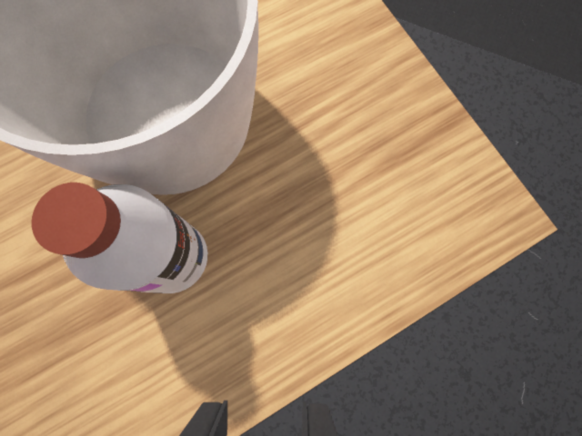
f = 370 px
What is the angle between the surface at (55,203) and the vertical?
Approx. 90°.
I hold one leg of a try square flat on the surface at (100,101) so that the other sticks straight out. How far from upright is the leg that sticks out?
Approx. 0°.
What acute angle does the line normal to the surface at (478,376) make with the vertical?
Approx. 0°.
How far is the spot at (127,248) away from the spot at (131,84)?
Approx. 7.4 in.
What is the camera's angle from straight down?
Approx. 13°.
